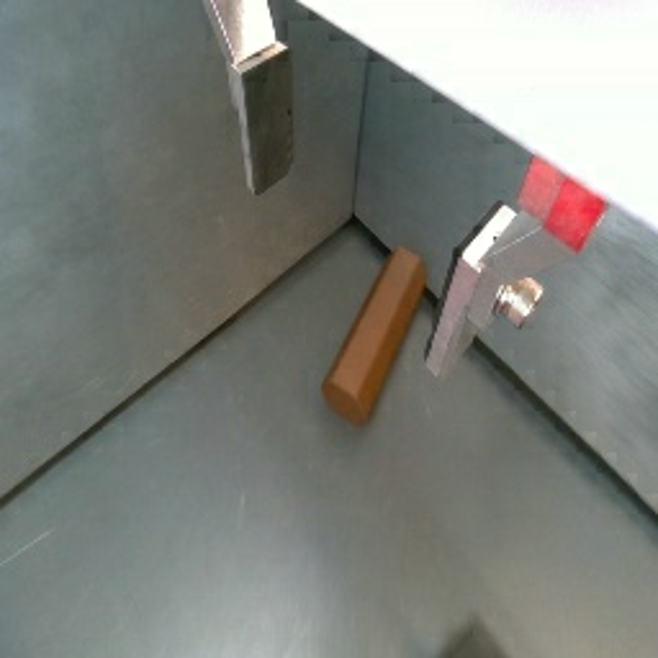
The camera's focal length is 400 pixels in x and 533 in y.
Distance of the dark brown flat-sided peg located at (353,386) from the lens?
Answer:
9.5 inches
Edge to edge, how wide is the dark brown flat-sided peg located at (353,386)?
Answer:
1.3 inches
